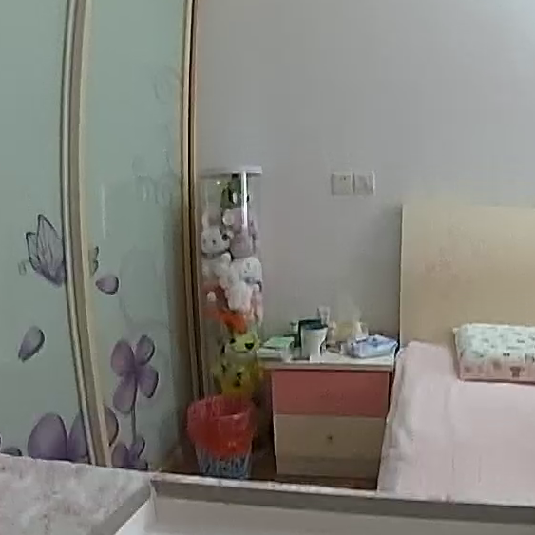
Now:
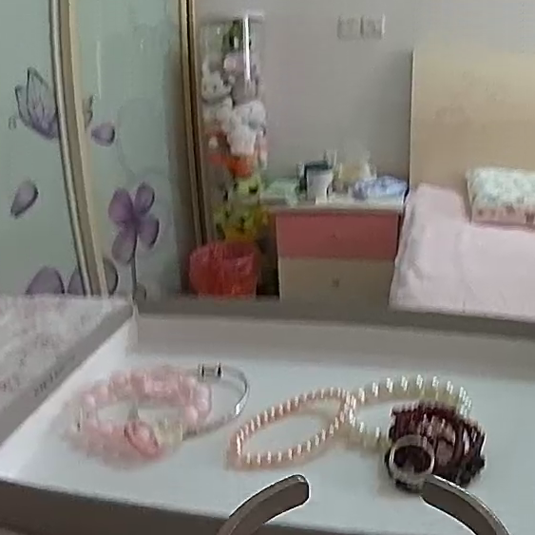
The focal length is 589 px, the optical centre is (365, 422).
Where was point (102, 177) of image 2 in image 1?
[104, 326]
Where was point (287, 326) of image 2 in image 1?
[289, 511]
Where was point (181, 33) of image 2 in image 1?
[183, 185]
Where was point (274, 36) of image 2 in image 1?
[270, 192]
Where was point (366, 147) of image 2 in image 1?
[357, 304]
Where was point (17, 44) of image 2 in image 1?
[27, 189]
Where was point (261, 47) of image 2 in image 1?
[258, 203]
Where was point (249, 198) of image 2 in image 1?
[245, 353]
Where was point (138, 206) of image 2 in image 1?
[138, 358]
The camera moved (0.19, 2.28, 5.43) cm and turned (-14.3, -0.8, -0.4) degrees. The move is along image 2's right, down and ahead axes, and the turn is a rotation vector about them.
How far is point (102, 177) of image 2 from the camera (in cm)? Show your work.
Same point in image 1: (104, 326)
Lens distortion: too large to triangulate
Depth ≈ 155.6 cm
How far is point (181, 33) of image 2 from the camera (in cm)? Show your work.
Same point in image 1: (183, 185)
Lens distortion: too large to triangulate
Depth ≈ 185.5 cm
